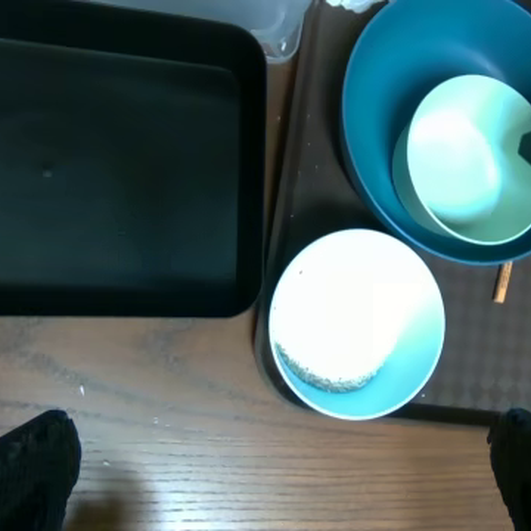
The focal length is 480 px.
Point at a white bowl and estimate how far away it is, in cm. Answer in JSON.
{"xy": [356, 316], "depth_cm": 34.0}
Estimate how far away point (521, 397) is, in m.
0.38
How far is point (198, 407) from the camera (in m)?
0.32
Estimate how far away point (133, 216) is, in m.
0.32
